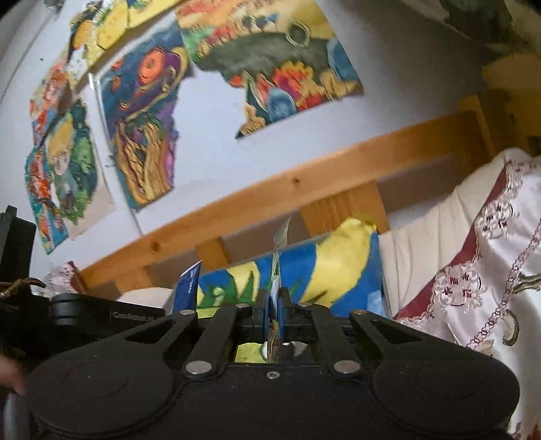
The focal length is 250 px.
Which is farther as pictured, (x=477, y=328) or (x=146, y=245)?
(x=146, y=245)

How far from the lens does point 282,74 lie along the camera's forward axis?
0.375m

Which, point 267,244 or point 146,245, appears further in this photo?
point 146,245

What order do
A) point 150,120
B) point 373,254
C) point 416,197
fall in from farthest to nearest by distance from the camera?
point 150,120, point 416,197, point 373,254

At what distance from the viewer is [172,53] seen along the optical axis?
391 mm

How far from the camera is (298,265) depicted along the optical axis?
1.130ft

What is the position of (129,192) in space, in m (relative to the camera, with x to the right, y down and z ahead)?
(-0.323, -0.091, 0.494)

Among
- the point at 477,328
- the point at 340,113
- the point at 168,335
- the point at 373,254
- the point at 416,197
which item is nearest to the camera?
the point at 168,335

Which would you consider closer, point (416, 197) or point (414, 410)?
point (414, 410)

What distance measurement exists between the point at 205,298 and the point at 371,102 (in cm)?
43.2

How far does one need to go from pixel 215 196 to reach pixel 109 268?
308mm

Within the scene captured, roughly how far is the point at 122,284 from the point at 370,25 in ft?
2.387

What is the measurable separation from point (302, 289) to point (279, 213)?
11.9 cm

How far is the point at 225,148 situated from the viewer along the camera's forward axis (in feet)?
1.414

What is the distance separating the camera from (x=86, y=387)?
3.7 centimetres

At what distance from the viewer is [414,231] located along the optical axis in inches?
10.14

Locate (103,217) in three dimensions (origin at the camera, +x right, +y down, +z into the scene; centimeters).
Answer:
(-42.9, -4.0, 53.1)

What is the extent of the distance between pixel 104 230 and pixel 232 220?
39.6 cm

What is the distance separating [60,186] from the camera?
54.3 cm

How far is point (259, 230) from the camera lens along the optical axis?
0.396 meters

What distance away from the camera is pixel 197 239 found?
41.2cm

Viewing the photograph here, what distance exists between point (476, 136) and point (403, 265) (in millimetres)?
259

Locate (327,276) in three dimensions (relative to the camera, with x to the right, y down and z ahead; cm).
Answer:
(6.7, 5.3, 30.8)
